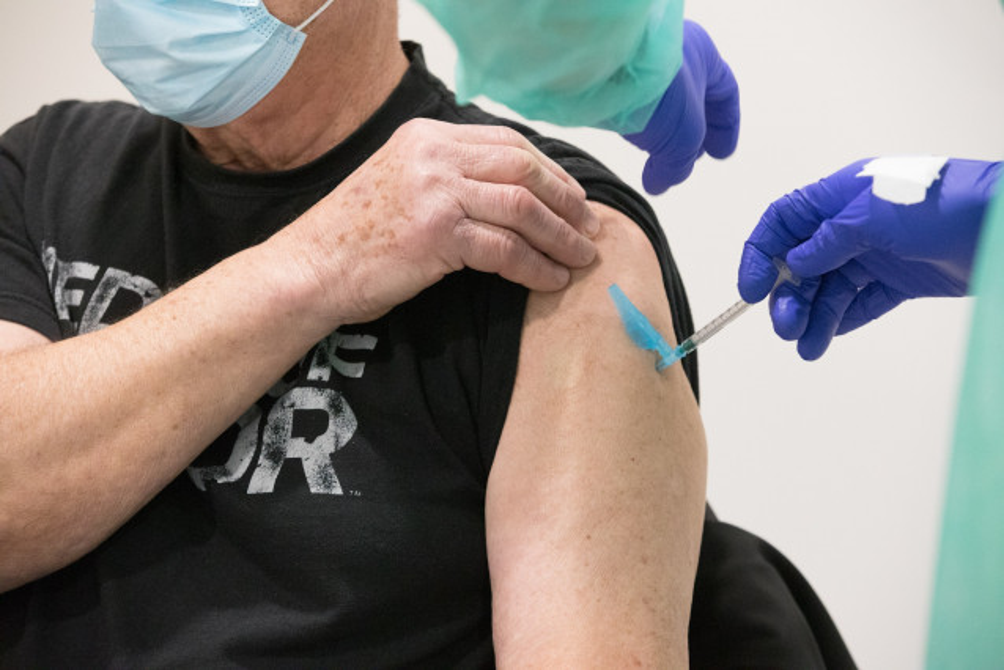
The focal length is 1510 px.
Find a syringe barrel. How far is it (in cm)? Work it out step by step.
Location: (719, 323)
Edges: (693, 342), (748, 302)
Size in the image = sqrt((748 - 693)**2 + (342 - 302)**2) = 68 px
Actual size ~ 3.5 cm
Distance from the camera = focal length * actual size / size in the image = 1510 * 3.5 / 68 = 77.7 cm
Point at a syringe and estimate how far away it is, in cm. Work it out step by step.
Location: (729, 315)
Edges: (672, 357), (790, 271)
Size in the image = sqrt((790 - 672)**2 + (357 - 271)**2) = 146 px
Actual size ~ 7.6 cm
Distance from the camera = focal length * actual size / size in the image = 1510 * 7.6 / 146 = 78.6 cm
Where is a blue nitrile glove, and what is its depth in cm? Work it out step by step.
Location: (691, 115)
Edges: (661, 192), (713, 43)
Size in the image = sqrt((713 - 661)**2 + (192 - 43)**2) = 158 px
Actual size ~ 8.8 cm
Distance from the camera = focal length * actual size / size in the image = 1510 * 8.8 / 158 = 84.1 cm
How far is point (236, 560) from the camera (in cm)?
82.5
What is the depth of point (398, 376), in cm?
81.4
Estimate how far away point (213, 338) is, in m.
0.79
